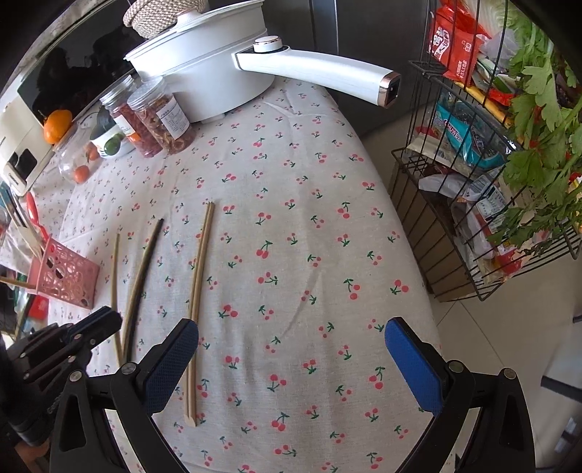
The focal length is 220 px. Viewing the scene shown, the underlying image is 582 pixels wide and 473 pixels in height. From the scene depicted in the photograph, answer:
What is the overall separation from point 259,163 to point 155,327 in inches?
8.52

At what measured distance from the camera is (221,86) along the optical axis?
0.24 m

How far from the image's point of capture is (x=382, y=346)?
0.514 ft

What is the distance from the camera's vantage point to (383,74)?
13.7cm

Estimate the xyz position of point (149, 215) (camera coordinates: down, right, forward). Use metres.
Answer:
(-0.053, -0.187, 0.245)

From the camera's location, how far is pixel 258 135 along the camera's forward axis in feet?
0.87

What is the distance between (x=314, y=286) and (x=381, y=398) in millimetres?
110

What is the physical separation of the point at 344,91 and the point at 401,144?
57.2 centimetres

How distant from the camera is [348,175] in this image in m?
0.22

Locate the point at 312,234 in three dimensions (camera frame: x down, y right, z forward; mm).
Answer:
(-20, 18, 204)

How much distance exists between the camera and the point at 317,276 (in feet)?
0.62

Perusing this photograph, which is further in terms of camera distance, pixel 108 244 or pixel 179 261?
pixel 108 244

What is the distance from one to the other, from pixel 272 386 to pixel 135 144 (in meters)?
0.38

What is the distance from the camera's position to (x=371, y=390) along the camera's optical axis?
0.474ft

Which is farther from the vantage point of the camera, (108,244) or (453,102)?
(108,244)

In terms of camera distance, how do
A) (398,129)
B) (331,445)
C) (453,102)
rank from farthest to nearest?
(398,129) > (453,102) > (331,445)

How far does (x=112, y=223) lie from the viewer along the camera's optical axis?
25.2 centimetres
